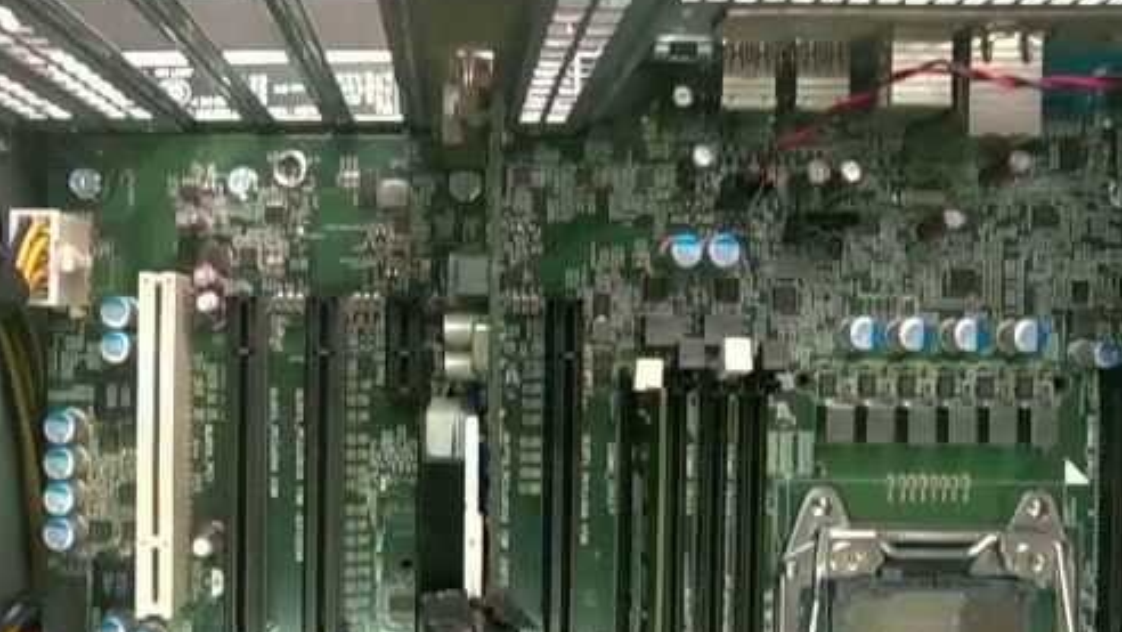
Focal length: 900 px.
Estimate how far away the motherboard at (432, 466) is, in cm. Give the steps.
Actual size ≈ 27.1 cm
Opposite edges: (49, 466), (1100, 466)
Size in the image = 1100 - 49 = 1051 px
Distance from the camera = focal length × actual size / size in the image = 900 × 27.1 / 1051 = 23.2 cm
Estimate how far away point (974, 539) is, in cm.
22.7
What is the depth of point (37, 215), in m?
0.214
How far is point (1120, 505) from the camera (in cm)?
22.8
